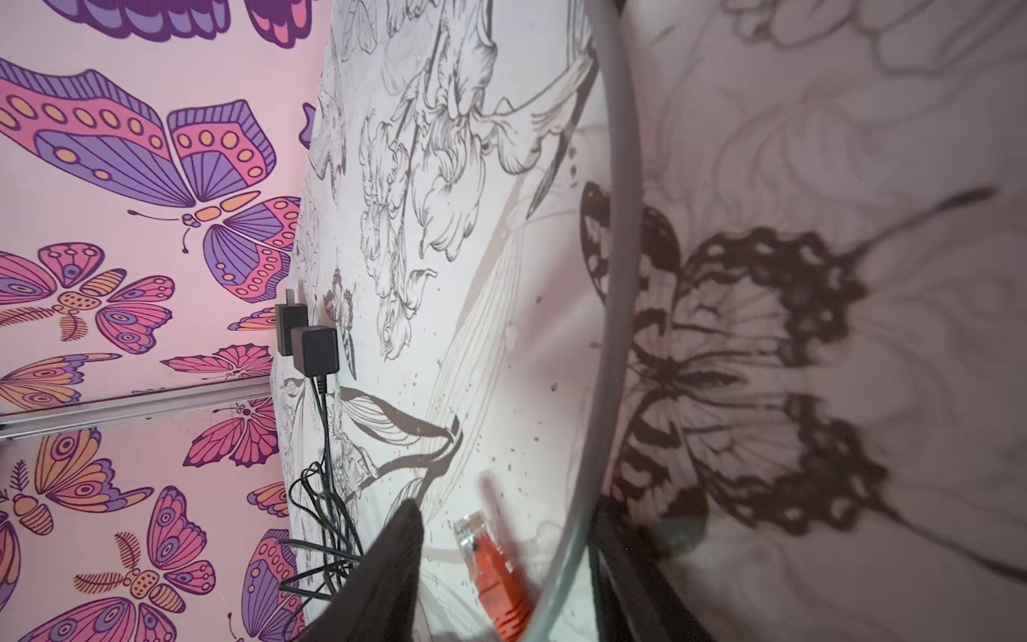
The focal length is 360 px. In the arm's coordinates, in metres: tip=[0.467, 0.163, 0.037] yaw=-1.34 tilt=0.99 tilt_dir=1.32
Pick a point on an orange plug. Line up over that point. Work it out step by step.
Orange plug: pixel (488, 560)
Going straight down, the gripper lands at: (560, 489)
Gap right in the picture ≈ -0.031 m
Gap up in the picture ≈ -0.037 m
Picture right, in the arm's axes = (cos(yaw), sin(yaw)) = (cos(-1.34), sin(-1.34)) = (0.229, -0.973)
Picture up, in the arm's axes = (-sin(yaw), cos(yaw)) = (0.973, 0.229)
Move = gap right × picture right + gap up × picture up = -0.031 × (0.229, -0.973) + (-0.037) × (0.973, 0.229) = (-0.043, 0.022) m
Target = tip + move = (0.467, 0.163) + (-0.043, 0.022) = (0.424, 0.185) m
Length of the move = √((-0.043)² + 0.022²) = 0.048 m
Lined up before the move (within 0.02 m)? 0.048 ≥ 0.02, so no
